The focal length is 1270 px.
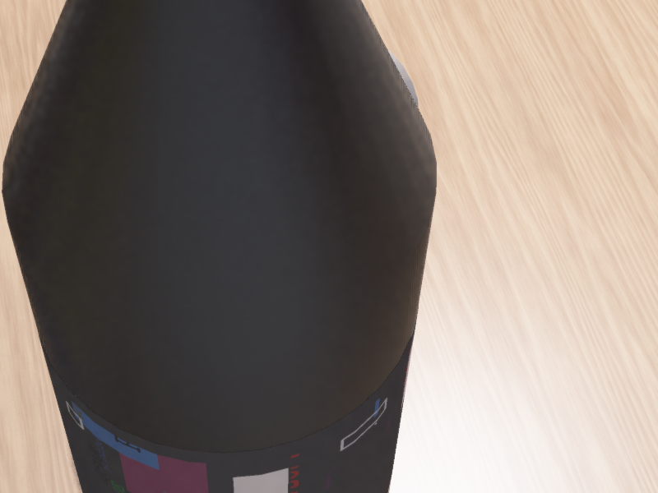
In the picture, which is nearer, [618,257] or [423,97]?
[618,257]

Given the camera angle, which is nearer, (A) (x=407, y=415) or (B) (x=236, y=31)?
(B) (x=236, y=31)

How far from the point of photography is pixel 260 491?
243 millimetres

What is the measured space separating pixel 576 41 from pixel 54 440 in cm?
26.1

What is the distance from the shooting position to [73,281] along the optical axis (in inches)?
7.94

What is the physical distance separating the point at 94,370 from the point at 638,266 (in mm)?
271

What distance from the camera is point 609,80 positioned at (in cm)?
49.8

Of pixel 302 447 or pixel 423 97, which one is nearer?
pixel 302 447

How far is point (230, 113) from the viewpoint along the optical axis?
0.180 metres

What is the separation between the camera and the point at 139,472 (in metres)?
0.243

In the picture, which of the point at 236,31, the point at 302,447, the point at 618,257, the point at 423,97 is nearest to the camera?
the point at 236,31

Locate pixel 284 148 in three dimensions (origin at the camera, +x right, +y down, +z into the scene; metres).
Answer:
(-0.006, -0.014, 0.186)

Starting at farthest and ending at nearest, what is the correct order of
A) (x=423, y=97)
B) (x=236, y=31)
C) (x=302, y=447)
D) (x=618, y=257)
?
(x=423, y=97) > (x=618, y=257) > (x=302, y=447) > (x=236, y=31)

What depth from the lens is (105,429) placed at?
0.235 m

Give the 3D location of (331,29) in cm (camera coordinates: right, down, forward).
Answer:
(0.0, -3.2, 18.5)

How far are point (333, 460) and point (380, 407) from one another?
0.045 ft

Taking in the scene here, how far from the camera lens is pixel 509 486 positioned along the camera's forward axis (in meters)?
0.392

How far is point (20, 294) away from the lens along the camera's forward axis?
42.8 centimetres

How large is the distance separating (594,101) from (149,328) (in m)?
0.327

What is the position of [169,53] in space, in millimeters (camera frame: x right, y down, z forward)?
(-22, -27, 176)

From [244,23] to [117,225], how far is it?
0.127 feet

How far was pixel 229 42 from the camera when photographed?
0.574 ft

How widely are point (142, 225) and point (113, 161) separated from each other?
0.011 meters
